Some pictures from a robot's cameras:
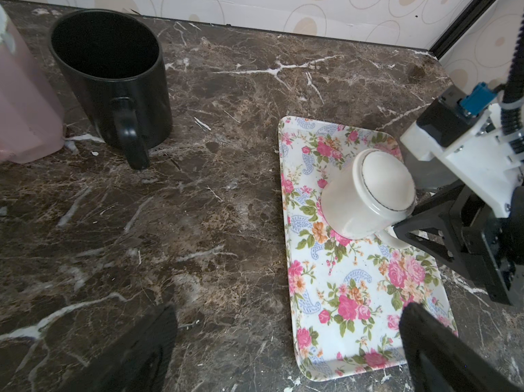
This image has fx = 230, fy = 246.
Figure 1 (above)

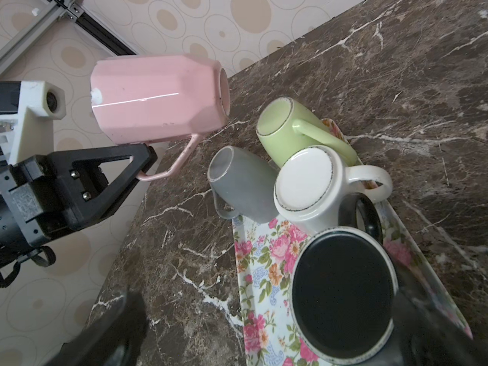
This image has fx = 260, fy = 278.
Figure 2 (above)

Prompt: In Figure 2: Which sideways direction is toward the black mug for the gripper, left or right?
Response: right

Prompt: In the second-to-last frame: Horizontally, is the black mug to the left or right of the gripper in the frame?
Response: left

